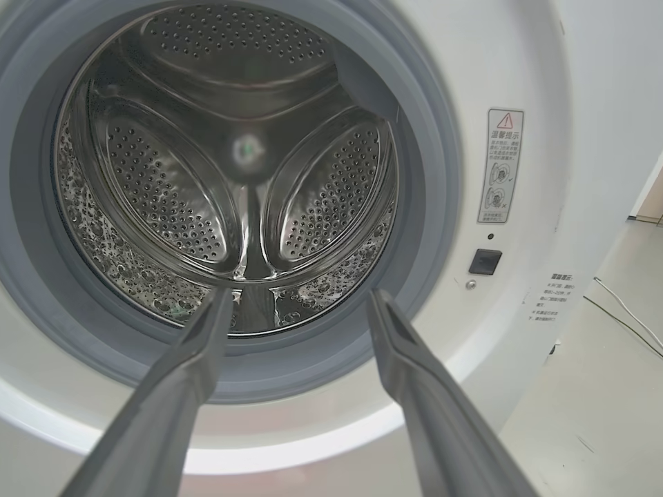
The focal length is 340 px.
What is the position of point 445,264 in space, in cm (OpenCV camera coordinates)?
(8.5, 1.2, 26.3)

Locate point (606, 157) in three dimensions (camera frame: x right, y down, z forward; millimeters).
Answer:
(179, -60, 229)

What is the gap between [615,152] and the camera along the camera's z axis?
0.228 meters

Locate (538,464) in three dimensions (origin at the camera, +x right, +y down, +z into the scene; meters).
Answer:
(0.416, 0.436, 0.712)

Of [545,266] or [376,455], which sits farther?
[376,455]

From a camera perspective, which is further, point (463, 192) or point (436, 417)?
point (463, 192)

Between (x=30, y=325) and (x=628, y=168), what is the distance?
42.2cm

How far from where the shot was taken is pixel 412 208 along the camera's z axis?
25.4cm

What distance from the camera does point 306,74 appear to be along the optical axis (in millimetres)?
456

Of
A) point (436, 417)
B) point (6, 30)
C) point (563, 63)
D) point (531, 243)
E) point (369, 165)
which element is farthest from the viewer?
point (369, 165)

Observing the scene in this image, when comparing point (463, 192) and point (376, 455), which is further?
point (376, 455)

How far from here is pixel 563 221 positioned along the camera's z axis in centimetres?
24.6

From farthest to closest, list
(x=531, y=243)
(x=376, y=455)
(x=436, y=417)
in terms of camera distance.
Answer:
(x=376, y=455)
(x=531, y=243)
(x=436, y=417)

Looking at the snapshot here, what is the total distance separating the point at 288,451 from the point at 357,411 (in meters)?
0.072

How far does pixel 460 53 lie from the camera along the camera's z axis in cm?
19.2

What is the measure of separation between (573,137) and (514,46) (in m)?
0.068

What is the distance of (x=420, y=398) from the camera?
71 millimetres

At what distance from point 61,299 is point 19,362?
62mm

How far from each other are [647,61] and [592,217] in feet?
0.331

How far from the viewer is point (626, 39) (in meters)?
0.193

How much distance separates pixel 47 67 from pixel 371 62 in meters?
0.174

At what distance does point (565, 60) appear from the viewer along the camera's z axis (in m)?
0.194

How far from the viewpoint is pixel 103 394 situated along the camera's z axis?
0.826ft
